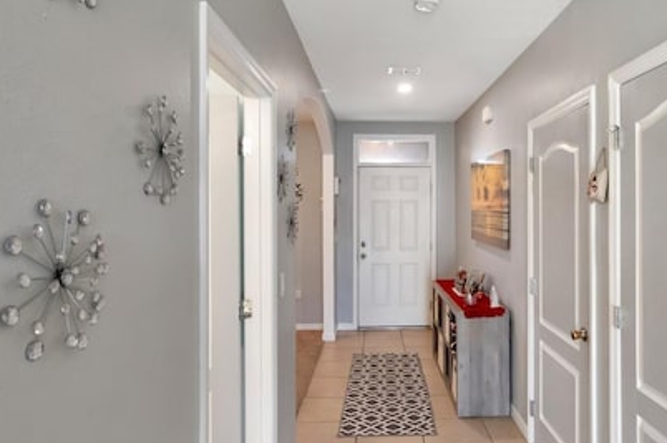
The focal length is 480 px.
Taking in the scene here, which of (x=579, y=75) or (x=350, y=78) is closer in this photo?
(x=579, y=75)

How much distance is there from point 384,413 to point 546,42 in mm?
2744

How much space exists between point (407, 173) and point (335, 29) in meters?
3.20

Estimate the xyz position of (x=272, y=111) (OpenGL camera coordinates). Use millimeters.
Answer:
(-252, 485, -2188)

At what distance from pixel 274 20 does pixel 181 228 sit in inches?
55.5

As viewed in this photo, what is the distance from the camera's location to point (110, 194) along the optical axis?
93 cm

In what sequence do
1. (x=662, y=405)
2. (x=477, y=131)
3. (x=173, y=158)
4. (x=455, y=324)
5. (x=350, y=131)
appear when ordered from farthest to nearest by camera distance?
(x=350, y=131) → (x=477, y=131) → (x=455, y=324) → (x=662, y=405) → (x=173, y=158)

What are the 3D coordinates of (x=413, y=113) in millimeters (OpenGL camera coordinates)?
(918, 1204, -5275)

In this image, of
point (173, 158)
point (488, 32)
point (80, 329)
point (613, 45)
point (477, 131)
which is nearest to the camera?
point (80, 329)

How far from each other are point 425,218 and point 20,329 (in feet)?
17.6

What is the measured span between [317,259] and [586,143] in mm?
4398

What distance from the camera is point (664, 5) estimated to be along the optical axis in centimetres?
147

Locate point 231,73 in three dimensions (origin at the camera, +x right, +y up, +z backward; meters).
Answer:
(-0.35, 0.53, -1.81)

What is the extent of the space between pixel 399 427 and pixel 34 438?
2.91 m

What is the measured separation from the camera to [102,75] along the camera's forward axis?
35.2 inches

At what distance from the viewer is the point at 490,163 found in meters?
3.88

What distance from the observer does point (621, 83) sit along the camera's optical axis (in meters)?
1.74

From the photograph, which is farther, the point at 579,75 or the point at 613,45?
the point at 579,75

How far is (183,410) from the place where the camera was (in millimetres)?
1265

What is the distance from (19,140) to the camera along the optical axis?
2.29ft

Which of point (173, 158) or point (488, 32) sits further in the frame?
point (488, 32)

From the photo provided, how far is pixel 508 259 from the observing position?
3.45 m

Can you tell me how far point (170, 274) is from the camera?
1187 mm
